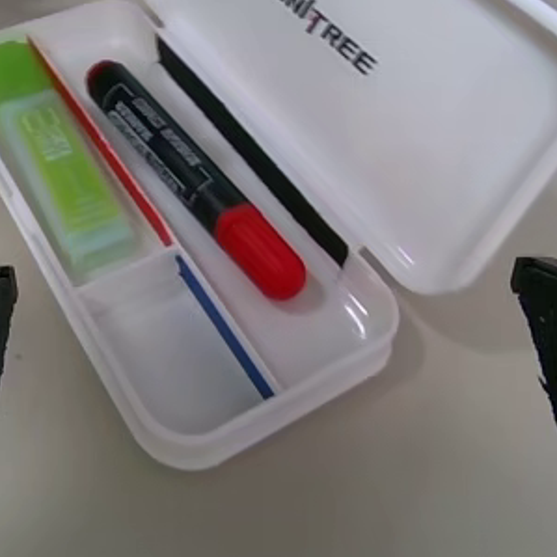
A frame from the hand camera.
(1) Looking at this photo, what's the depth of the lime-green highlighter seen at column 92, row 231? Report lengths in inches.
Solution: 9.4 in
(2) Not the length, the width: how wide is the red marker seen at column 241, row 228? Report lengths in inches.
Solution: 0.6 in
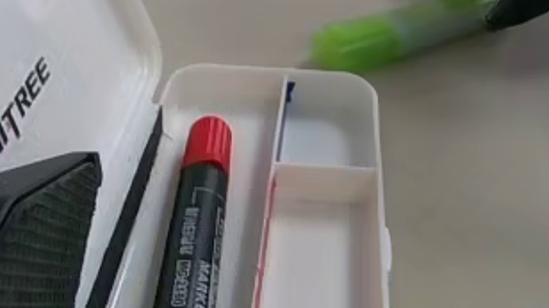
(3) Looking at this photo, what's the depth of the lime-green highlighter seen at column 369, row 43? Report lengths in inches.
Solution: 12.3 in
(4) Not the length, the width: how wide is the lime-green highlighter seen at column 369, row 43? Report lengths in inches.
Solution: 0.9 in
